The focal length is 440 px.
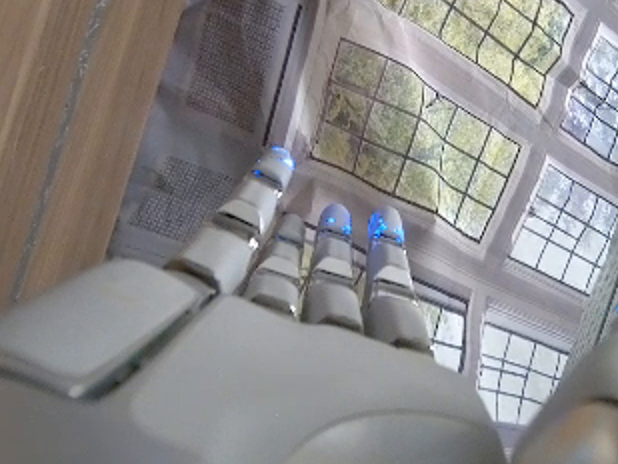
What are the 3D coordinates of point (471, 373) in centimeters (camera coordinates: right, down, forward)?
(27.4, 21.8, 71.1)

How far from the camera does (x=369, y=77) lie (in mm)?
611

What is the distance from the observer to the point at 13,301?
0.431 m

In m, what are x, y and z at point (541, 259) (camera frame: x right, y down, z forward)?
(0.417, 0.045, 0.737)

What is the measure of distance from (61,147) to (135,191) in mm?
263

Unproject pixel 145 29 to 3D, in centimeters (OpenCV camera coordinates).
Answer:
(-17.4, -20.7, 52.3)

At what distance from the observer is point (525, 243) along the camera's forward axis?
0.724m

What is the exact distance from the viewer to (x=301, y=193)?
681 mm

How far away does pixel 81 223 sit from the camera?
534mm

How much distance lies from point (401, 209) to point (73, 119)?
401mm

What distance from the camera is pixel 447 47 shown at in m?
0.626

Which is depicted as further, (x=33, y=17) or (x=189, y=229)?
(x=189, y=229)

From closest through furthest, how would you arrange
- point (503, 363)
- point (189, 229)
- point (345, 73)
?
point (345, 73) → point (189, 229) → point (503, 363)

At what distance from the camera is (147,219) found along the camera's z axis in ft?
2.253

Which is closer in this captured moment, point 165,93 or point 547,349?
point 165,93

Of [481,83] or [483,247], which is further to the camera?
[483,247]

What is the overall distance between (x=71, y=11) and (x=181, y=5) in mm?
304

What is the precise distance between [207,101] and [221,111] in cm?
2.3

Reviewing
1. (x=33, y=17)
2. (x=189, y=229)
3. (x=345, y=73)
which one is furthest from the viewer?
(x=189, y=229)

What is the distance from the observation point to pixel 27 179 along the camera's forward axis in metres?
0.382

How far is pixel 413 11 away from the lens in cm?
60.7

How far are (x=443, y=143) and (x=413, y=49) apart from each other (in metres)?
0.134

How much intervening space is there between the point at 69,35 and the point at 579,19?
716 millimetres
